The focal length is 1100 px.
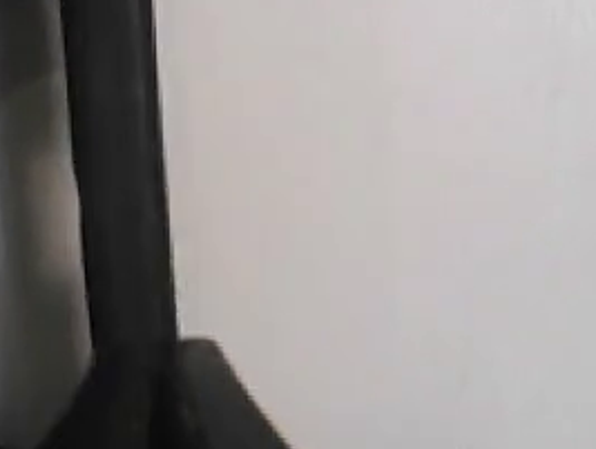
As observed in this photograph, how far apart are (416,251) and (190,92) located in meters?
0.052

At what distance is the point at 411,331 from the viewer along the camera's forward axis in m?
0.217

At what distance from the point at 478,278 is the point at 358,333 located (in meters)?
0.025

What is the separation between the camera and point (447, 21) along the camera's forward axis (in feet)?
0.657

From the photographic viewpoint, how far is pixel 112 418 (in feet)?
0.315

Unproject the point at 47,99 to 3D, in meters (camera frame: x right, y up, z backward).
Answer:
(-0.044, 0.022, -0.191)

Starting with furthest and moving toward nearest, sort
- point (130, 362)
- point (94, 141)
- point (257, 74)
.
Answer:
1. point (257, 74)
2. point (94, 141)
3. point (130, 362)

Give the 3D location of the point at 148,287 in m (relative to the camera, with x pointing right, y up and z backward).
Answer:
(-0.021, -0.009, -0.151)

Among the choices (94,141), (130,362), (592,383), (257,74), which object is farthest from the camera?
(592,383)

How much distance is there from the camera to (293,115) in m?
0.201

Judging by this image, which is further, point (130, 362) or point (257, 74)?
point (257, 74)

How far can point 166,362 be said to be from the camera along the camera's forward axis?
0.363ft

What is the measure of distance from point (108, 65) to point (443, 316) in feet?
0.329

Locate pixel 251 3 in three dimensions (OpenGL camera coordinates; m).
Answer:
(-0.008, 0.039, -0.194)

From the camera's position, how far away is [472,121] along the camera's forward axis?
20.7cm

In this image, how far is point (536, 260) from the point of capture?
21.7 cm

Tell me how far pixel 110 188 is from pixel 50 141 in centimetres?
5.3

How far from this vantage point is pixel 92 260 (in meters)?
0.150

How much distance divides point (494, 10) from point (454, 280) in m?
0.051

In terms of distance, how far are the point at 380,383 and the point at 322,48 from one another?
0.219 ft

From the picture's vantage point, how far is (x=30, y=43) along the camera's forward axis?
0.615 feet

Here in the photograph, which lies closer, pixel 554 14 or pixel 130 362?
pixel 130 362

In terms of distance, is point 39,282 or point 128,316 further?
point 39,282
